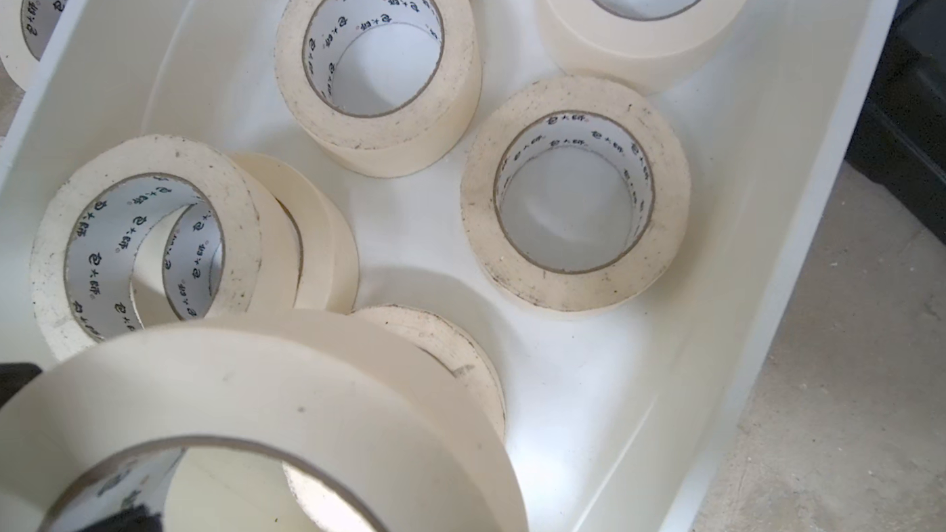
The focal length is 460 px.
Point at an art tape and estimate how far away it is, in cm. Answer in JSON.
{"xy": [571, 111], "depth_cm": 23.7}
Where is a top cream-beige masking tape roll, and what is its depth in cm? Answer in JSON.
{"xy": [160, 173], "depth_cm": 21.6}
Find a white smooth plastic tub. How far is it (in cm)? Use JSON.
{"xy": [626, 385], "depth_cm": 25.1}
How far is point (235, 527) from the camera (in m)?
0.237
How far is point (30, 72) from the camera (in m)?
0.275
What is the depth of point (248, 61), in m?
0.289
